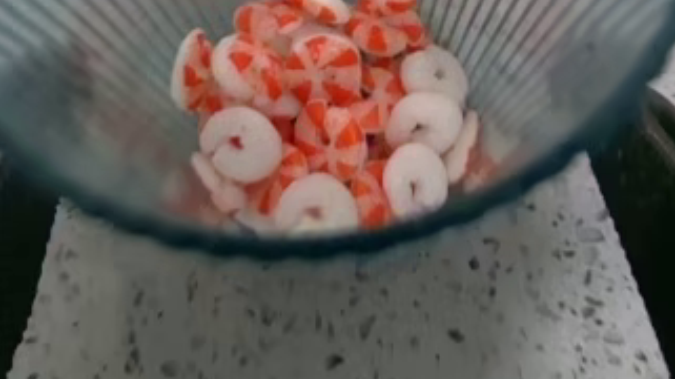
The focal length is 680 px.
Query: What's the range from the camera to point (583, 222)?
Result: The distance between the camera and point (583, 222) comes out to 16.6 cm.
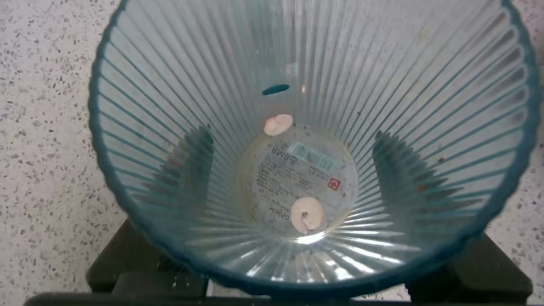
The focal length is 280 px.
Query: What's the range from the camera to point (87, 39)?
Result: The distance between the camera and point (87, 39) comes out to 21.4 cm.
